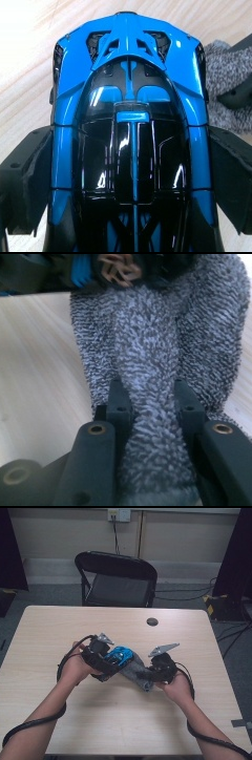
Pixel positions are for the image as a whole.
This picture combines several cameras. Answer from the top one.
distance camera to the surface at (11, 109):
18.4 centimeters
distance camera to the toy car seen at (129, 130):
7.5 centimeters
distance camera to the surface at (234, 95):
15.0 centimeters
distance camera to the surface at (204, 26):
25.7 centimeters
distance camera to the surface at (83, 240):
7.4 centimeters
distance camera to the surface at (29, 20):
22.3 centimeters
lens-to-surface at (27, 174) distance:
6.3 centimeters
